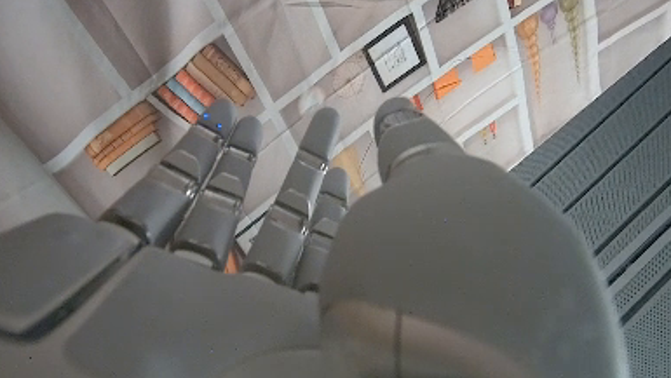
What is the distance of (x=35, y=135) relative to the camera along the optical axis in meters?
0.540

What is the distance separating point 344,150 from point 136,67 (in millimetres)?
397

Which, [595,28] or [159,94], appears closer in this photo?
[159,94]

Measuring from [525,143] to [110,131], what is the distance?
0.897 metres

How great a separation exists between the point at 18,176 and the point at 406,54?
687 mm

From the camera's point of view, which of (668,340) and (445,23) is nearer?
(445,23)

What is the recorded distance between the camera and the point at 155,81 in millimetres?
586

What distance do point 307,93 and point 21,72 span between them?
43.5 cm

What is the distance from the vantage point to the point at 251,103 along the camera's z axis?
2.201 feet

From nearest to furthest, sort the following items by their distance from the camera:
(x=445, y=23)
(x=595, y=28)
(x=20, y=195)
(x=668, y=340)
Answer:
(x=20, y=195), (x=445, y=23), (x=595, y=28), (x=668, y=340)

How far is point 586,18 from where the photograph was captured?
35.73 inches

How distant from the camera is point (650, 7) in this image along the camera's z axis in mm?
975

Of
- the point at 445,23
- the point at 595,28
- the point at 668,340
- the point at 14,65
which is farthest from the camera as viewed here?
the point at 668,340

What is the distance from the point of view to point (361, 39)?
0.712 meters

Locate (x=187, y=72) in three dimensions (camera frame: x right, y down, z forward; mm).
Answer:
(-239, -173, 602)

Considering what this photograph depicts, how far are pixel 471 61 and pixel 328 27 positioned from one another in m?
0.328

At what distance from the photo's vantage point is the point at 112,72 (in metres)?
0.564

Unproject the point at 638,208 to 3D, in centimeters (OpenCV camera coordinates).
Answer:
(112.8, 6.5, 155.3)

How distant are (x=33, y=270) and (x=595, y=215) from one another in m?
1.880

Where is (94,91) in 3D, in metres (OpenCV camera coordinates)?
(-0.368, -0.138, 0.562)

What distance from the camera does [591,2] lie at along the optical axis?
35.40 inches

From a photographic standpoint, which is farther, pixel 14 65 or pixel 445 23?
pixel 445 23

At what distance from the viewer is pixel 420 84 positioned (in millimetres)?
797
